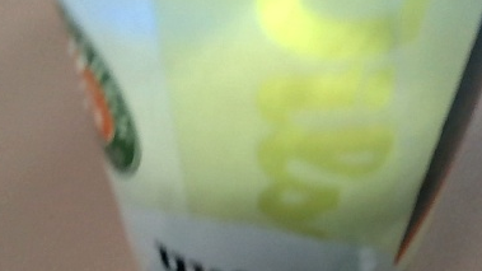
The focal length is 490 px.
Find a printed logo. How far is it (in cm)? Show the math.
Location: (102, 89)
Edges: (80, 29), (131, 172)
Span in the image = √((131 − 80)² + (172 − 29)²) = 152 px
Actual span ≈ 2.6 cm
Depth = focal length × actual span / span in the image = 490 × 2.6 / 152 = 8.4 cm
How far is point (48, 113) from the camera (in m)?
0.253
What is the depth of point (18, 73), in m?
0.276
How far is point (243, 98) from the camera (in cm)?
7.5
